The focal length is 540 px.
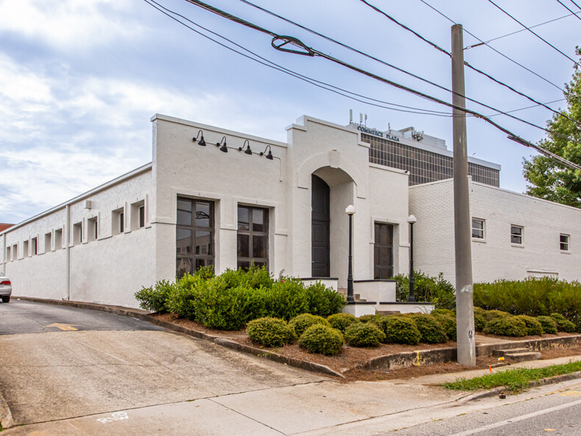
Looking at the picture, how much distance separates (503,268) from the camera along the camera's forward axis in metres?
23.2

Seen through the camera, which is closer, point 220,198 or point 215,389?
point 215,389

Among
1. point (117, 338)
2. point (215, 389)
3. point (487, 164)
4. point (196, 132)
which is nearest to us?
point (215, 389)

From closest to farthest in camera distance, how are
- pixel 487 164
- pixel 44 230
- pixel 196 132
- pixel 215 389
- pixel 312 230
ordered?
pixel 215 389
pixel 196 132
pixel 312 230
pixel 44 230
pixel 487 164

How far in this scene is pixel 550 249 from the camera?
1020 inches

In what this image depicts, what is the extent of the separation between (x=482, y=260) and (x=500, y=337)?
7.85 m

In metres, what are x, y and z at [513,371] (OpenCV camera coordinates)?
(4.25, 2.92, 10.42)

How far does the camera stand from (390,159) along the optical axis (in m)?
48.5

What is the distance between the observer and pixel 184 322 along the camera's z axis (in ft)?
44.4

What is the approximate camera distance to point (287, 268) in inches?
719

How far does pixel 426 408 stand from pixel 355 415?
1.26m

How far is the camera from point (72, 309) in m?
17.8

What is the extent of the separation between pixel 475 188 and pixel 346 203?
600 centimetres

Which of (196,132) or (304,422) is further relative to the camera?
(196,132)

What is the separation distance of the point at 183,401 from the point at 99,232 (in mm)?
13460

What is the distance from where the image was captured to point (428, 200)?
74.6 feet

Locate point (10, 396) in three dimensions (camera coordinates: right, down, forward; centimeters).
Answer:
(-382, 243, 737)

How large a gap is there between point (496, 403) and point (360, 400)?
6.94 ft

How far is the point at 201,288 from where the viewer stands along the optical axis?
43.6ft

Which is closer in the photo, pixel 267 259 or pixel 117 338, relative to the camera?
pixel 117 338

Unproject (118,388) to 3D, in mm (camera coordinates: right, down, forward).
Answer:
(-2558, 2536, 8053)

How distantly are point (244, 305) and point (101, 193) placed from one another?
982cm

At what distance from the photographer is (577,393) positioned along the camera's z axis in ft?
30.5
